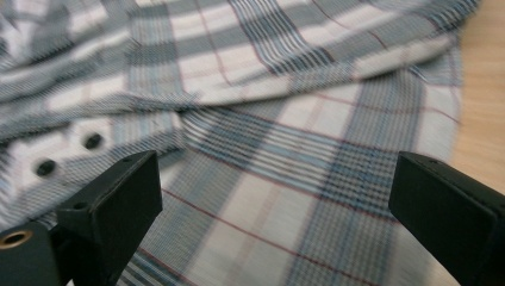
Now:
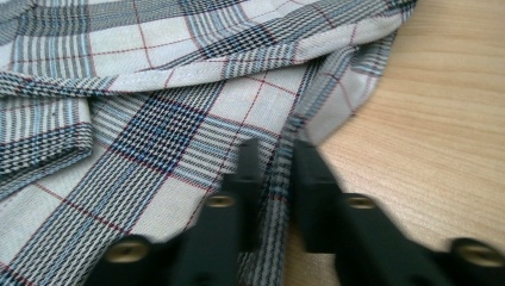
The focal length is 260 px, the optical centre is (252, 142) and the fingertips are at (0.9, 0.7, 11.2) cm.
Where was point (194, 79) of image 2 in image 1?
[266, 93]
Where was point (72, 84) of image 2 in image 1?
[170, 100]
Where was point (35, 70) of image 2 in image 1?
[142, 91]
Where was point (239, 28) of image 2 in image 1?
[301, 51]
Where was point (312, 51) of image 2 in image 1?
[368, 70]
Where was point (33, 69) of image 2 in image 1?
[141, 90]
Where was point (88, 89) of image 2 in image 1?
[183, 104]
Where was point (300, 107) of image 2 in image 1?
[364, 118]
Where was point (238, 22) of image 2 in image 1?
[299, 46]
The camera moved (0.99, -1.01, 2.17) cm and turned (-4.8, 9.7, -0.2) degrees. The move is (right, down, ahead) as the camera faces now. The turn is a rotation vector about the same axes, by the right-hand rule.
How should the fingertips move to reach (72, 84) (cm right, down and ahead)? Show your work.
Match in image 1: (170, 100)
Lens distortion: small
With the camera's turn undone = (170, 100) rotated by (4.8, -9.7, 0.2) degrees = (116, 73)
Parallax in x = 116 − 72 = 44 px
Pixels from centre = 116 − 252 = -136 px
Depth = (focal length × move right − pixels from centre × move ahead) / parallax = (260 × 0.99 − (-136) × 2.17) / 44 = (257.4 − (-295.12)) / 44 = 552.52 / 44 = 12.6 cm
Right of the camera ≈ -8.9 cm
Down from the camera ≈ -2.9 cm
From the fingertips = (right, down, depth) − fingertips = (-8.9, -2.9, 12.6) − (0.9, 0.7, 11.2) = (-9.8, -3.6, 1.4) cm
If I closed now, would that point be between the fingertips? no
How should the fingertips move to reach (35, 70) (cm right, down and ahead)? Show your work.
Match in image 1: (142, 91)
Lens distortion: small
With the camera's turn undone = (142, 91) rotated by (4.8, -9.7, 0.2) degrees = (83, 61)
Parallax in x = 83 − 35 = 48 px
Pixels from centre = 83 − 252 = -169 px
Depth = (focal length × move right − pixels from centre × move ahead) / parallax = (260 × 0.99 − (-169) × 2.17) / 48 = (257.4 − (-366.73)) / 48 = 624.13 / 48 = 13.0 cm
Right of the camera ≈ -11.0 cm
Down from the camera ≈ -3.6 cm
From the fingertips = (right, down, depth) − fingertips = (-11.0, -3.6, 13.0) − (0.9, 0.7, 11.2) = (-11.9, -4.3, 1.8) cm
If I closed now, would that point be between the fingertips? no
